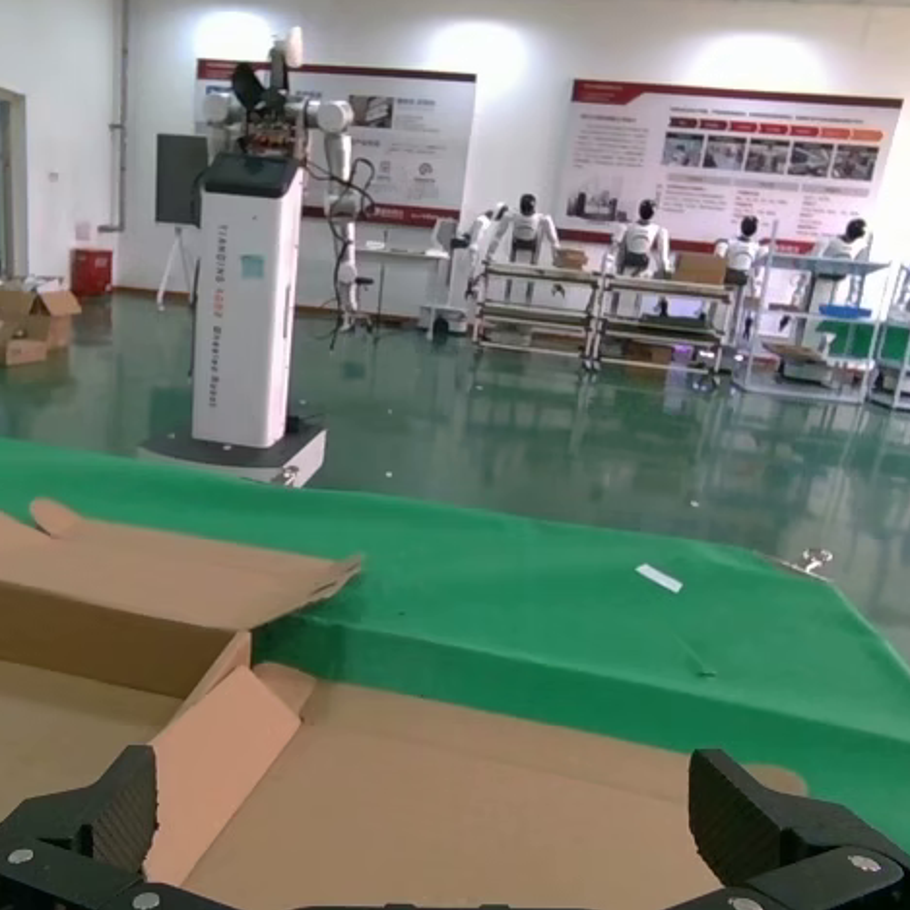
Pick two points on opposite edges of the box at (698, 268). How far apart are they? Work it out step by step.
True size ~ 36.4 cm
Opposite edges: (675, 265), (725, 272)
Size in the image = sqrt((725 - 675)**2 + (272 - 265)**2) = 50 px
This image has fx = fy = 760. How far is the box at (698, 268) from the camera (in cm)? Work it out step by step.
Distance = focal length * true size / size in the image = 760 * 36.4 / 50 = 553.3 cm
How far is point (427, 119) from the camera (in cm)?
625.2
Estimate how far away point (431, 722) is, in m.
0.461
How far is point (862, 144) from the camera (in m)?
5.811
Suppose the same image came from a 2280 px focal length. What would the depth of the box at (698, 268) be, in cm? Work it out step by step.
Distance = focal length * true size / size in the image = 2280 * 36.4 / 50 = 1659.8 cm
